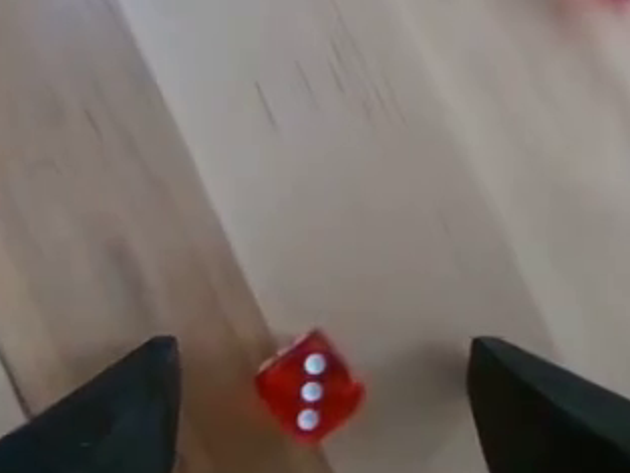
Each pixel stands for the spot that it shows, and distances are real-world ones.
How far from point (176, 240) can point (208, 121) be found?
0.83 inches

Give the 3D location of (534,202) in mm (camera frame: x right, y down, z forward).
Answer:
(38, -6, 116)

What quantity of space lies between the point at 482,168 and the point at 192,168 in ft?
0.16

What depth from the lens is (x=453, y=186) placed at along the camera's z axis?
4.52 inches

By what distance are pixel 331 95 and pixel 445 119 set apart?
20mm

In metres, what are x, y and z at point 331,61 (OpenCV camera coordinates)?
(0.003, -0.030, 0.114)

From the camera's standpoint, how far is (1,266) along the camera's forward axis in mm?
107

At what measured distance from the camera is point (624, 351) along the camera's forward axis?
0.379 ft

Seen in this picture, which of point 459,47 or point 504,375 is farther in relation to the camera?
point 459,47

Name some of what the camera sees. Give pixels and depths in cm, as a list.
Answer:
- red die [308,387]: 10.2 cm

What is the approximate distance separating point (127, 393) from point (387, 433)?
48 mm

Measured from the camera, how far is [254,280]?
0.363 feet

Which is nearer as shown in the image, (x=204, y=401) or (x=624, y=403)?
(x=624, y=403)

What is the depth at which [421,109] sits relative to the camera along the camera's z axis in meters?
0.12

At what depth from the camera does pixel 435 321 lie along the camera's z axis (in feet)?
0.37

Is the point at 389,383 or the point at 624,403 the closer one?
the point at 624,403

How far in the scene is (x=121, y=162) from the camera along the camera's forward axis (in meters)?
0.11

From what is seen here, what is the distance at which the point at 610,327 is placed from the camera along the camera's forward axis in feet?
0.38
